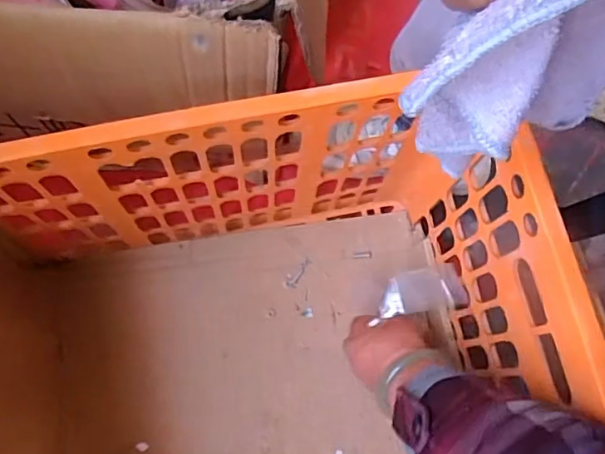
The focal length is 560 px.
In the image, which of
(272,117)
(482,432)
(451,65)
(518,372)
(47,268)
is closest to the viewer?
(451,65)

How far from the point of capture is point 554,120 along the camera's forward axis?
297mm

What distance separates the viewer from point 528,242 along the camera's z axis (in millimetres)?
404

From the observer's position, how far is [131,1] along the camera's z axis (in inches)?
19.96

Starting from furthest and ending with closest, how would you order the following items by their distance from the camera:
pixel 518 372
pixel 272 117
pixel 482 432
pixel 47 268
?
1. pixel 47 268
2. pixel 518 372
3. pixel 272 117
4. pixel 482 432

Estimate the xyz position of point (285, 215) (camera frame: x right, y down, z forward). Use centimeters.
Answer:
(-2.0, -1.3, 64.8)

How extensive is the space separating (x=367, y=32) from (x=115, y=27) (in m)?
0.440

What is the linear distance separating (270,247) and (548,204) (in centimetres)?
33.0

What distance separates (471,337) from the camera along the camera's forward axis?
53.9cm

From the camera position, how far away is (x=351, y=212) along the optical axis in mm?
662

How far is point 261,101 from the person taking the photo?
39.6 centimetres

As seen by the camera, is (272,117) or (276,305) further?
(276,305)

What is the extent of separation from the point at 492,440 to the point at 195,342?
1.197 feet

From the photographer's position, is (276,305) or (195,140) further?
(276,305)

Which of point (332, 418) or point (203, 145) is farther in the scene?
point (332, 418)

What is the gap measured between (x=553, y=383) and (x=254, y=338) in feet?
1.045

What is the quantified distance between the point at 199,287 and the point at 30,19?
333 mm

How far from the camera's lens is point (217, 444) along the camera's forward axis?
1.946 feet

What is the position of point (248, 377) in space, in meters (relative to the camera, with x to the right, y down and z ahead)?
(-0.060, 0.166, 0.613)

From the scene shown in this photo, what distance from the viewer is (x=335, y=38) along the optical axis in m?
0.739

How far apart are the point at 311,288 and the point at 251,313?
7.4 cm

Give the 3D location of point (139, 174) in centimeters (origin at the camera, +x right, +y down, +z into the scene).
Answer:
(-13.6, -4.4, 46.0)

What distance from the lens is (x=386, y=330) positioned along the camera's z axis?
0.539 metres
